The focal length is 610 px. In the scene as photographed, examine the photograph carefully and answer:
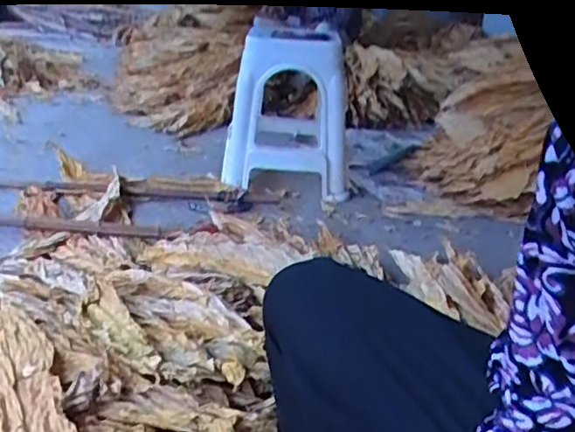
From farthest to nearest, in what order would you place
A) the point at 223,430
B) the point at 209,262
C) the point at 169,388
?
1. the point at 209,262
2. the point at 169,388
3. the point at 223,430

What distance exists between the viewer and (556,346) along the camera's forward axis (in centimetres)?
33.0

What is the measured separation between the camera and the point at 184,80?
8.996 ft

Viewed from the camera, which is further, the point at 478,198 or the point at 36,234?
the point at 478,198

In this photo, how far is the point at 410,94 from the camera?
271.8 cm

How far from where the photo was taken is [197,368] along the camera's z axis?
79.8 centimetres

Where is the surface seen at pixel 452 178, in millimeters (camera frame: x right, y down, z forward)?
(523, -118, 1922)

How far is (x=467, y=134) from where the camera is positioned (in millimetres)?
2042

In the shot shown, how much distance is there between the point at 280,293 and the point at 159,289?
1.645 ft

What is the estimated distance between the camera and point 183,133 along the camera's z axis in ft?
8.029

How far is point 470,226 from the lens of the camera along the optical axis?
1.783m

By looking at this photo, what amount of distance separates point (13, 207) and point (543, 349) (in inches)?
65.18

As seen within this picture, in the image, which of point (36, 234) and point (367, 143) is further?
point (367, 143)

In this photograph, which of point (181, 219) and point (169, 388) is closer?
point (169, 388)

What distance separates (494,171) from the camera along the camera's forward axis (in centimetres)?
183.0

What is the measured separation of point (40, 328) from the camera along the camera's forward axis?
0.847 m

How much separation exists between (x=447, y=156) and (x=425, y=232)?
418mm

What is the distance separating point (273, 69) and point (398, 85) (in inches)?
37.46

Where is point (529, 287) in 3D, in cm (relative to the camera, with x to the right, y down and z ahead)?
(13.9, 4.1, 34.8)

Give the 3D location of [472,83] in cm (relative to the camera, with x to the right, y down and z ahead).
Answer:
(66.5, -47.6, 217.8)

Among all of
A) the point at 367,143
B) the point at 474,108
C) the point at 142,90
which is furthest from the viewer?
the point at 142,90

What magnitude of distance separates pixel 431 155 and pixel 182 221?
3.038 feet

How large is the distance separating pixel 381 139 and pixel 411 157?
34.9cm
